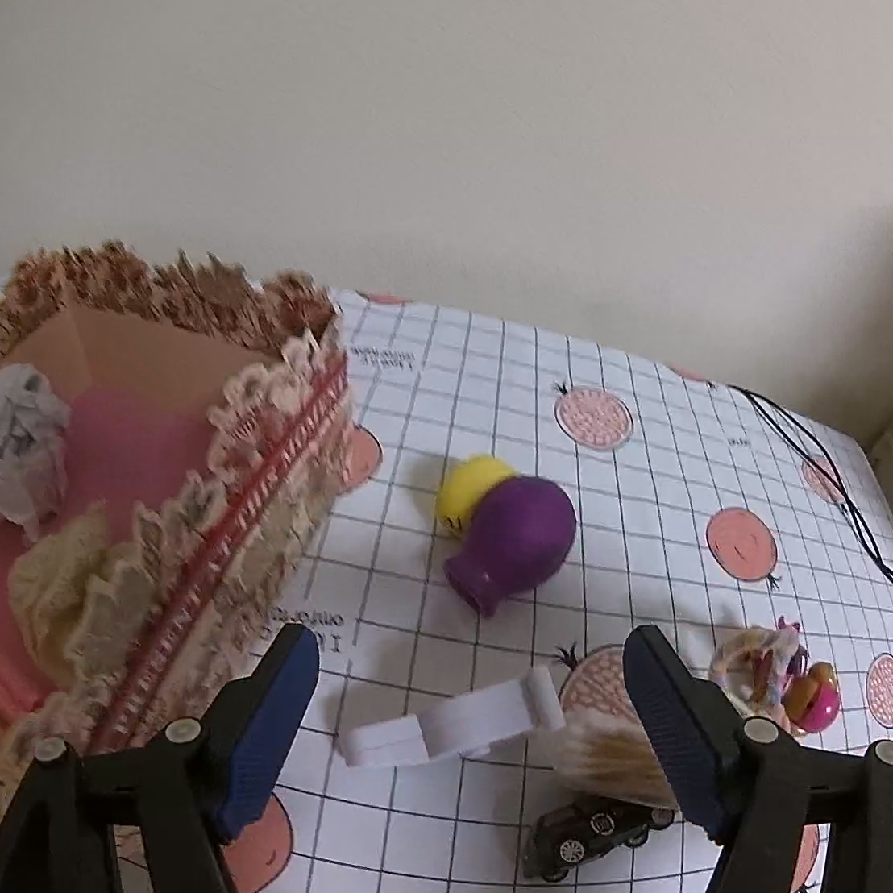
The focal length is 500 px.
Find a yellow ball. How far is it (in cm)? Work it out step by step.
Pixel: (470, 483)
Endpoints: (437, 519), (497, 458)
Size in pixels = √((497 - 437)² + (519 - 458)²) = 86 px
Real size ≈ 4.4 cm
Distance = focal length · real size / size in pixels = 500 · 4.4 / 86 = 25.6 cm
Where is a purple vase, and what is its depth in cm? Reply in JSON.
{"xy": [513, 540], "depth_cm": 22.4}
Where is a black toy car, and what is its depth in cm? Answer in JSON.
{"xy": [590, 826], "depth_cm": 16.5}
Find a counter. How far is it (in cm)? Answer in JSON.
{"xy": [630, 528], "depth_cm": 30.4}
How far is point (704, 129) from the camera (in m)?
0.293
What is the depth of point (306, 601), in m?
0.234
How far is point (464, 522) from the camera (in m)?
0.246
